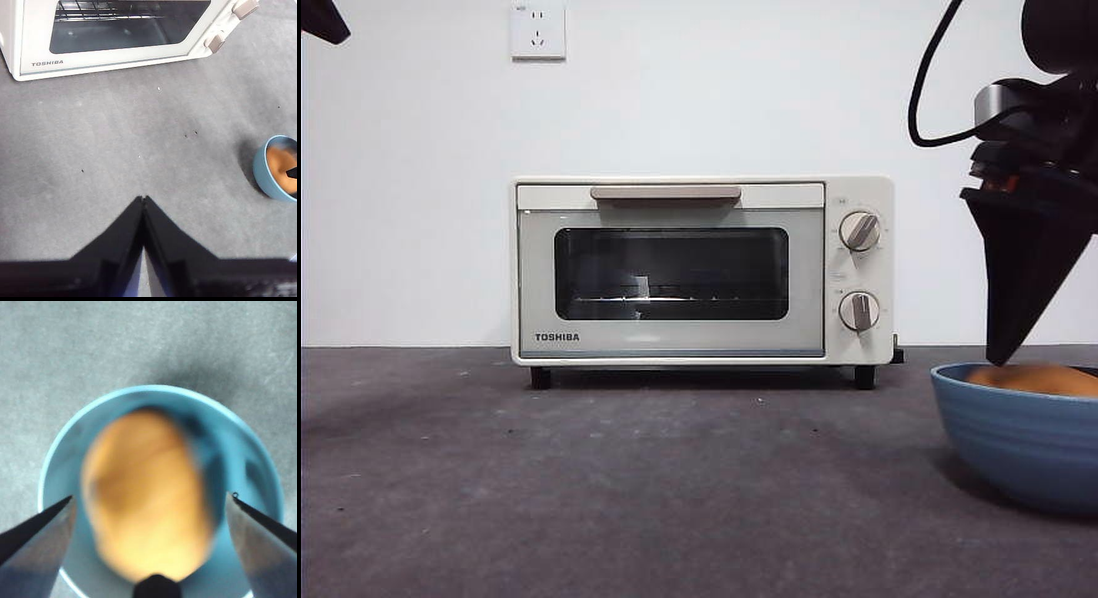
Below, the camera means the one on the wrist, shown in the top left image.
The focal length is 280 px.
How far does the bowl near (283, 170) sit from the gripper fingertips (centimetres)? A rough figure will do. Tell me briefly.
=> Measured from the fingertips, the bowl near (283, 170) is 41 centimetres away.
